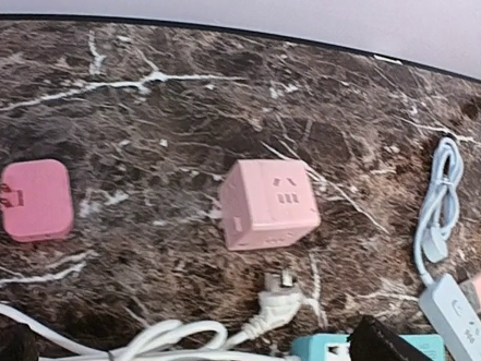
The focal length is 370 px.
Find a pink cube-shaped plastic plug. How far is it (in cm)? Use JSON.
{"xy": [267, 199], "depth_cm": 27.6}
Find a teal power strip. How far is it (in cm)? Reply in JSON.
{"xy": [323, 353], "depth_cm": 24.6}
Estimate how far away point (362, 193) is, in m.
0.38
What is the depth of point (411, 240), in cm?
35.9
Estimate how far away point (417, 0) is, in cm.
47.1
